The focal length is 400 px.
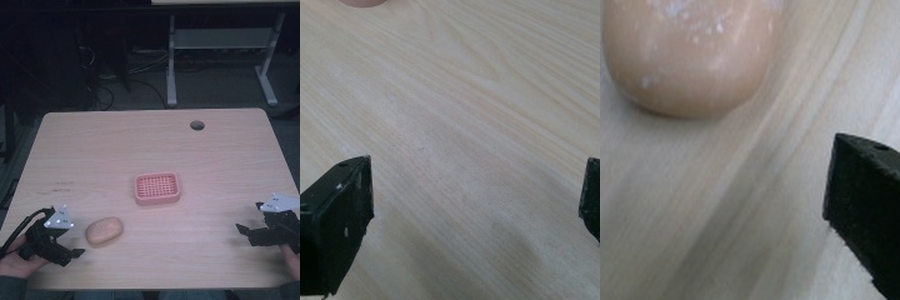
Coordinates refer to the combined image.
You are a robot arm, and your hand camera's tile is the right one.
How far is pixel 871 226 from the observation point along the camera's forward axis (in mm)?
91

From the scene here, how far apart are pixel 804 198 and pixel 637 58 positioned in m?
0.070

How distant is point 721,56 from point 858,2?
0.066 m

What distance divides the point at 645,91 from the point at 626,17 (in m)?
0.023

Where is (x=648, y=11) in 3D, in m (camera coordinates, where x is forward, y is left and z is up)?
(0.113, 0.029, 0.040)

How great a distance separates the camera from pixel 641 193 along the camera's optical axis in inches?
5.10

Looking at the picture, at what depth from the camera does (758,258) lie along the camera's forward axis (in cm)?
13.3

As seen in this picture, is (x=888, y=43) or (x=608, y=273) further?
(x=888, y=43)

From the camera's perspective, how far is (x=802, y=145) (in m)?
0.142

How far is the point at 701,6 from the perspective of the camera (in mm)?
115

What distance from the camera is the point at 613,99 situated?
133 mm

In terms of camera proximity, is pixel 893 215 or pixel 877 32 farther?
pixel 877 32

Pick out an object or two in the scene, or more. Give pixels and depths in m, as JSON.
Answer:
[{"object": "soap", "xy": [693, 9], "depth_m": 0.114}]

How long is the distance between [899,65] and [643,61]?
9.0cm

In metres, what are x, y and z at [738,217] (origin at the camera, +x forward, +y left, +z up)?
(0.134, 0.005, -0.022)

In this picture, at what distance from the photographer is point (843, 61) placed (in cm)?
15.0

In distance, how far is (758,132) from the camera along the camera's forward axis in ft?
0.459

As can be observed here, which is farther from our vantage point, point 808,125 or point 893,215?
point 808,125
